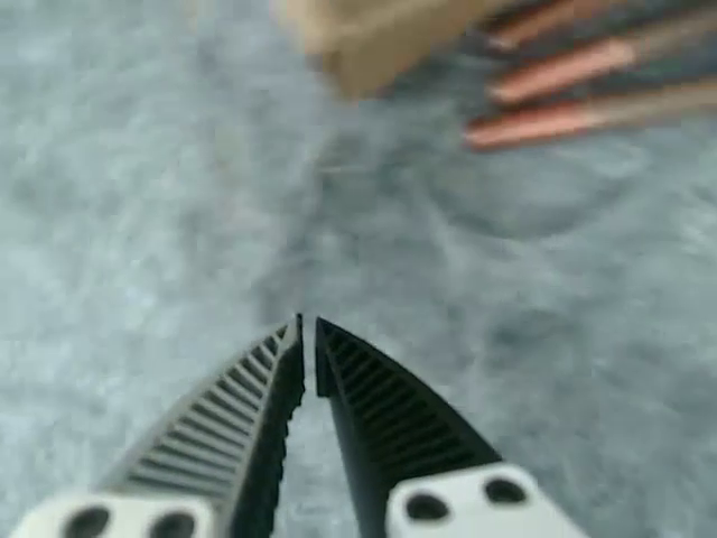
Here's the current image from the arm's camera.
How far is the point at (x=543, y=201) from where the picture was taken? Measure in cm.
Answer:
Approx. 13.6 cm.
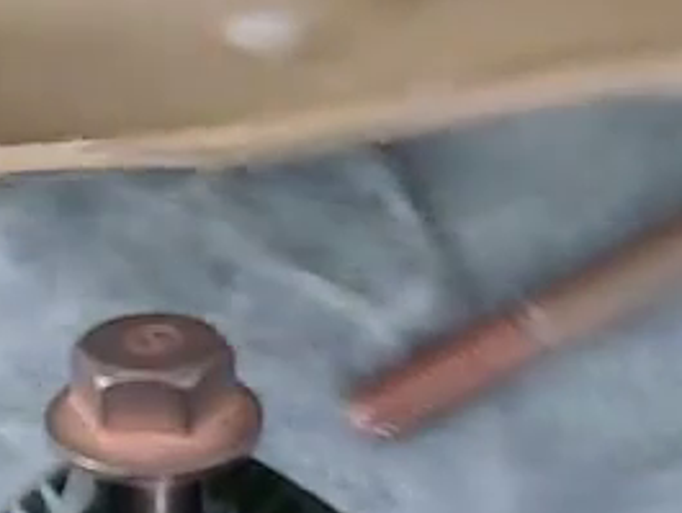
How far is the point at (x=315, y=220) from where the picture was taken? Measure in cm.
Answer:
Approx. 16.8 cm.
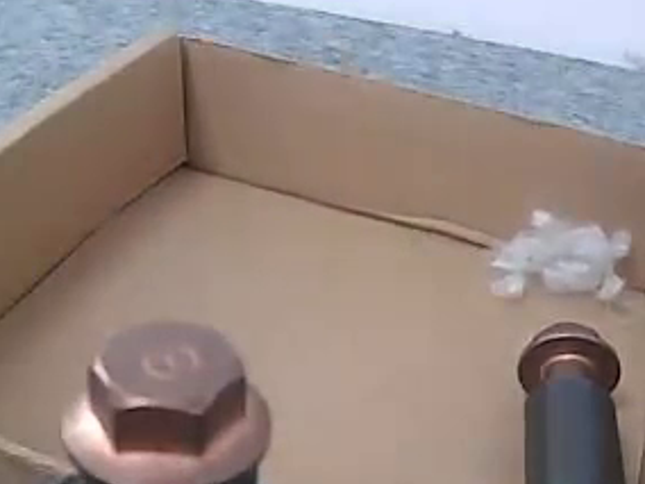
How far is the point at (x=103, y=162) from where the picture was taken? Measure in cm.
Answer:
Approx. 25.9 cm.
